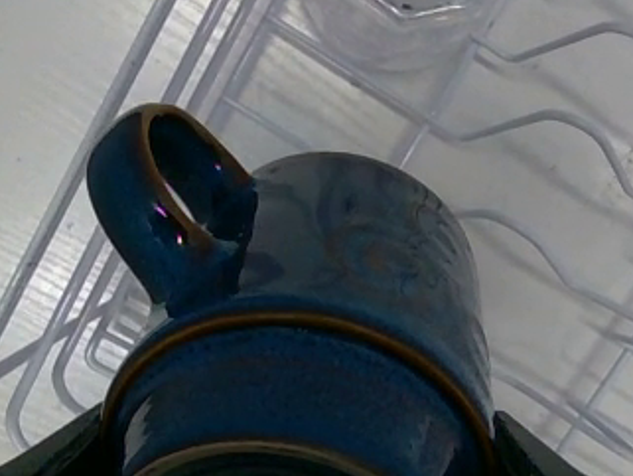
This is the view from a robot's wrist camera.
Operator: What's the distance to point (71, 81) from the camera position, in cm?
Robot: Roughly 27.7cm from the viewpoint.
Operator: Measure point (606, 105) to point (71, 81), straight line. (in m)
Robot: The distance is about 0.192m.
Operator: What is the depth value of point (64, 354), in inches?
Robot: Approximately 11.5in.
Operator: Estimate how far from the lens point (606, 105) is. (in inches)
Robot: Somewhere near 11.4in.
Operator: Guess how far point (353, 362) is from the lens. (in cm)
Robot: Depth: 10.4cm.
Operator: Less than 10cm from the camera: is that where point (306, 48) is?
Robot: no
